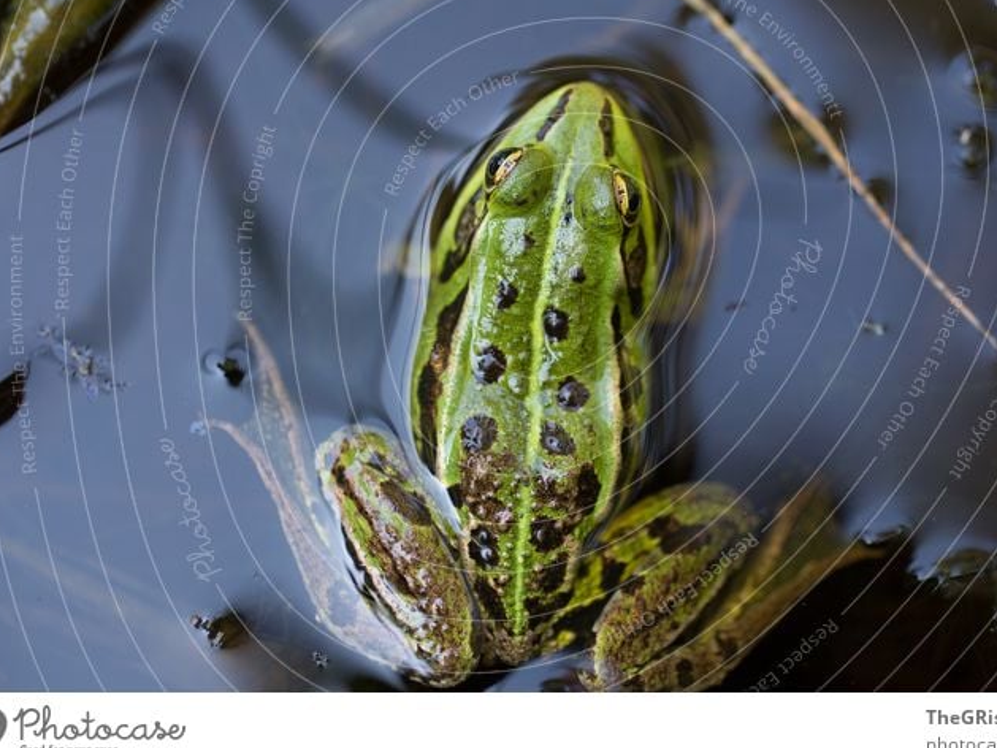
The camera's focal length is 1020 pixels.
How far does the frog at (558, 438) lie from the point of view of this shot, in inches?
4.3
